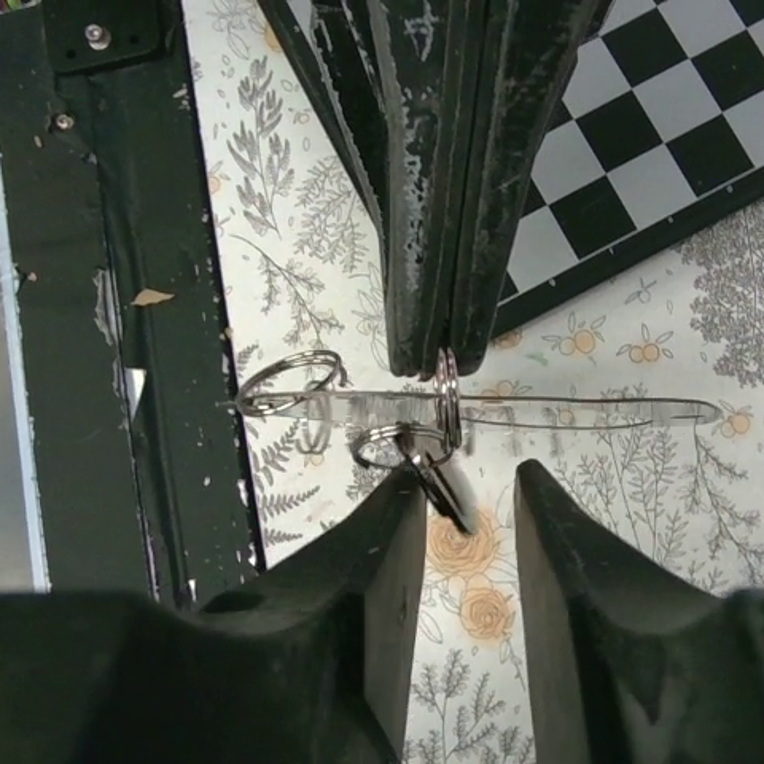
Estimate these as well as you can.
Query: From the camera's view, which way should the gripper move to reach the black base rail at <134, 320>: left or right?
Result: Left
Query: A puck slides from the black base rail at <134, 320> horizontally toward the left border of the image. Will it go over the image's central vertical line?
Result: No
